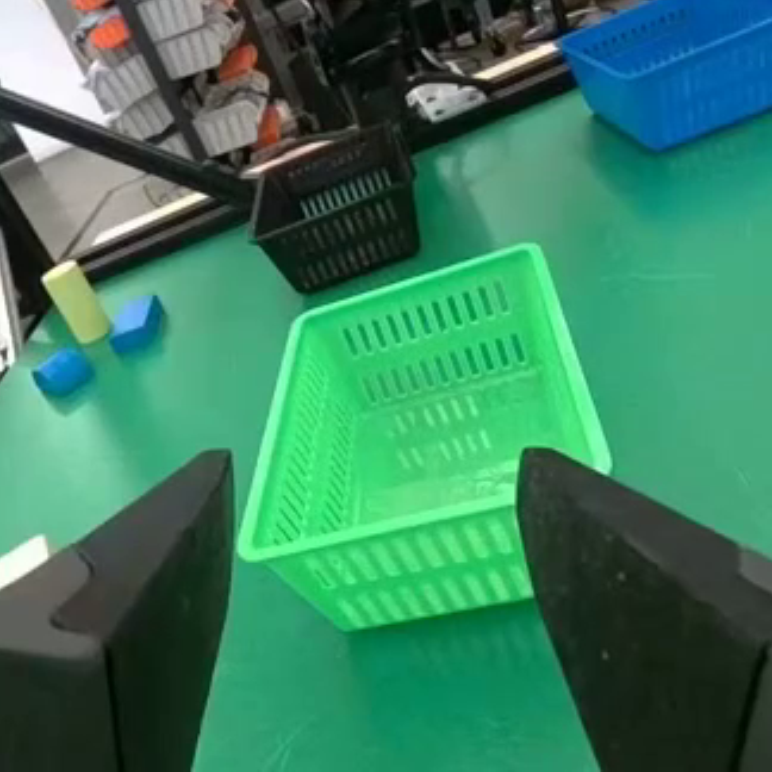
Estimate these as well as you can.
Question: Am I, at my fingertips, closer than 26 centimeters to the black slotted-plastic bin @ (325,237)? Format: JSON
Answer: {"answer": false}

